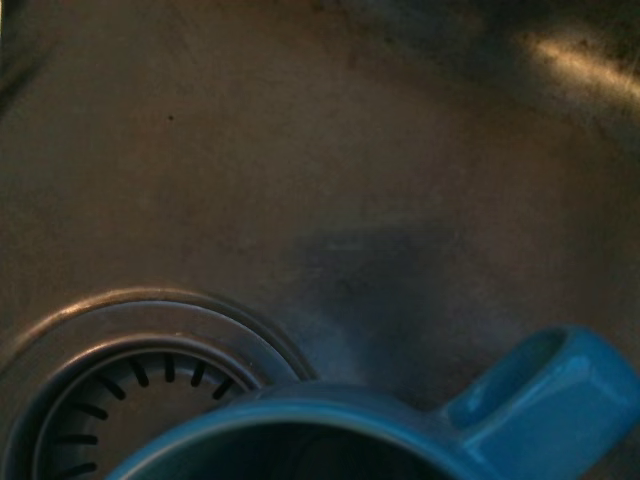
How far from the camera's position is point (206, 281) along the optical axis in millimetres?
188

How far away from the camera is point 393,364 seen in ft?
0.620

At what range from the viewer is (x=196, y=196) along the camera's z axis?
0.189m

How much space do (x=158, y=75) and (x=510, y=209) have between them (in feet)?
0.391

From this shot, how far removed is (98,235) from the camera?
0.614ft

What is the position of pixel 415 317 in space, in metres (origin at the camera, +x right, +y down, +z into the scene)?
(0.028, 0.023, 0.190)

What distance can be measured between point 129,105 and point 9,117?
0.120ft

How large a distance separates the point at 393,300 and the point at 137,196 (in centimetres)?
8.7

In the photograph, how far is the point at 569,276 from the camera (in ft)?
0.630

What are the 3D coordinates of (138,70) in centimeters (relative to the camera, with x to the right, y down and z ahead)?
(-6.0, -5.4, 19.0)

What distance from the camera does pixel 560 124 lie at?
0.194 meters

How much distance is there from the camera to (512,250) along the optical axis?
0.629 feet

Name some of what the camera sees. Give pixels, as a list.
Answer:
- mug (500,425)
- drain (120,399)

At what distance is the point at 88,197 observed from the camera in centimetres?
18.7

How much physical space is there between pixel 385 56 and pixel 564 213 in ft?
0.250
